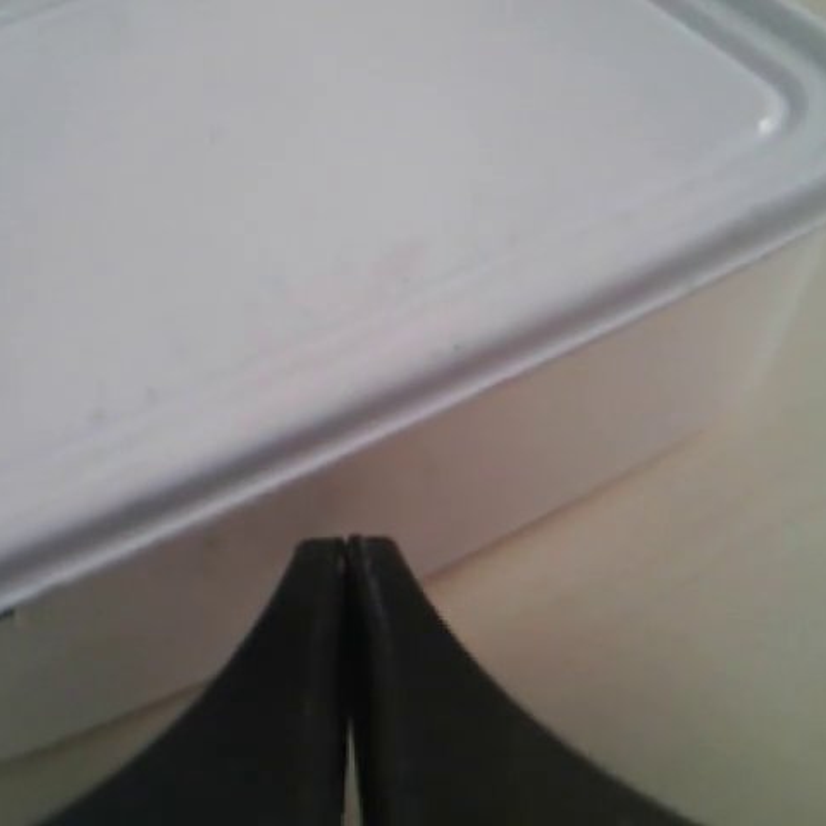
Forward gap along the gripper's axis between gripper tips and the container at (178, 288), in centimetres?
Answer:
Approximately 1.6 centimetres.
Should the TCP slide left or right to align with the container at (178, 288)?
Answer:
Left.
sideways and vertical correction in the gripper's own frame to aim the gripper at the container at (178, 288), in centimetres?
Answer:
2.4 centimetres left / 4.1 centimetres up.
